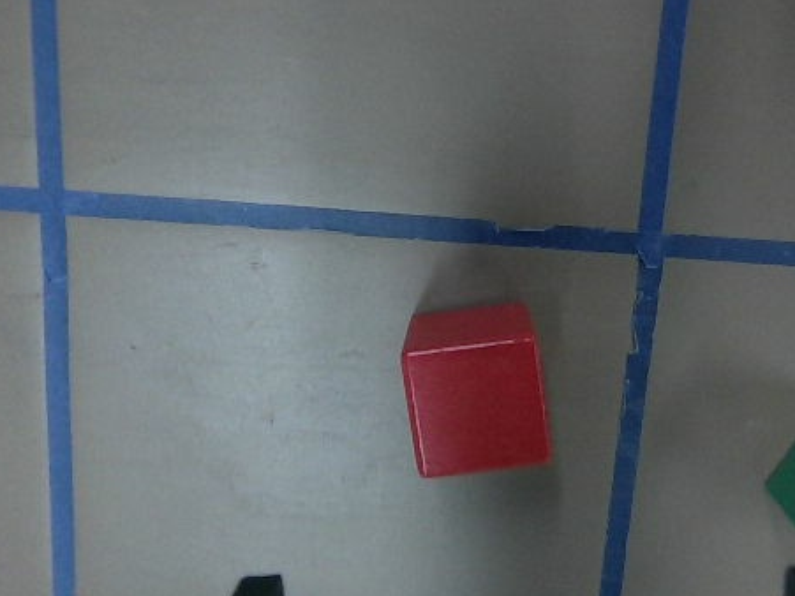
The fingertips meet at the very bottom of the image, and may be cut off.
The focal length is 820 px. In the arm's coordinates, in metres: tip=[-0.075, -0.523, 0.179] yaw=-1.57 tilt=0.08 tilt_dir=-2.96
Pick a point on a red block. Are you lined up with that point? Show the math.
Red block: at (469, 362)
Spot straight below the gripper: (497, 394)
Gap right in the picture ≈ -0.009 m
Gap up in the picture ≈ 0.011 m
Picture right, in the arm's axes = (cos(yaw), sin(yaw)) = (cos(-1.57), sin(-1.57)) = (0.001, -1.000)
Picture up, in the arm's axes = (-sin(yaw), cos(yaw)) = (1.000, 0.001)
Move = gap right × picture right + gap up × picture up = -0.009 × (0.001, -1.000) + 0.011 × (1.000, 0.001) = (0.011, 0.009) m
New position = tip + move = (-0.075, -0.523) + (0.011, 0.009) = (-0.064, -0.514) m
Length of the move = √(0.011² + 0.009²) = 0.014 m
Lined up (within 0.02 m)? 0.014 < 0.02, so yes
